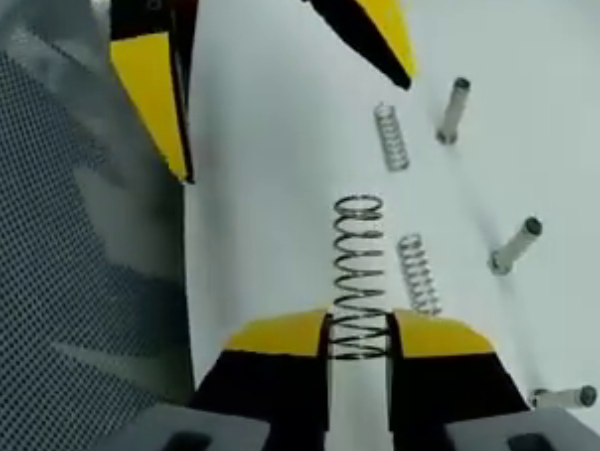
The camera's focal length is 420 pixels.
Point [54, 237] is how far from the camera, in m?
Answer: approx. 0.219 m
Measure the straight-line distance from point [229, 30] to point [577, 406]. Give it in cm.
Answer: approx. 40.3 cm
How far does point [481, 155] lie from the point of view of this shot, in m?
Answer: approx. 0.284 m
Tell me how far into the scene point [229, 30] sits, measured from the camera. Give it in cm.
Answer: approx. 37.0 cm
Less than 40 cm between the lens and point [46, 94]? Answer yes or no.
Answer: yes
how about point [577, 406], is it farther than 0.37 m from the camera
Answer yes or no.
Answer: no
